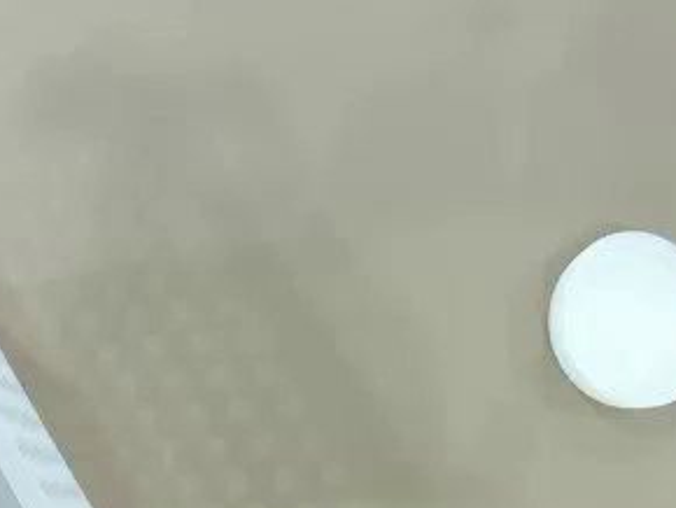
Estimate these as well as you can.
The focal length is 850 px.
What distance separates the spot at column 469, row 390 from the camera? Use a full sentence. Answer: The camera's distance to the spot at column 469, row 390 comes out to 25.2cm.
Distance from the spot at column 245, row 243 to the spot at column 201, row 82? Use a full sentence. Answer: The segment joining the spot at column 201, row 82 and the spot at column 245, row 243 has a length of 5.8cm.
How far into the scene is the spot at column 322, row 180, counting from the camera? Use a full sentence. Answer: The distance between the lens and the spot at column 322, row 180 is 26.7cm.
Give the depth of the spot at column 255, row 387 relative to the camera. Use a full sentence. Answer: The range from the camera to the spot at column 255, row 387 is 25.0cm.
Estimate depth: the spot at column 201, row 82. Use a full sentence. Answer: The z-distance from the camera to the spot at column 201, row 82 is 27.4cm.
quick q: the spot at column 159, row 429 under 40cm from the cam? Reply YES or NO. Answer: YES
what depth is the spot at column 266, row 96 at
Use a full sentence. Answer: From the lens, the spot at column 266, row 96 is about 27.4cm away.
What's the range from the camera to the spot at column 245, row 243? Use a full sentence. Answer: In this image, the depth of the spot at column 245, row 243 is roughly 26.1cm.
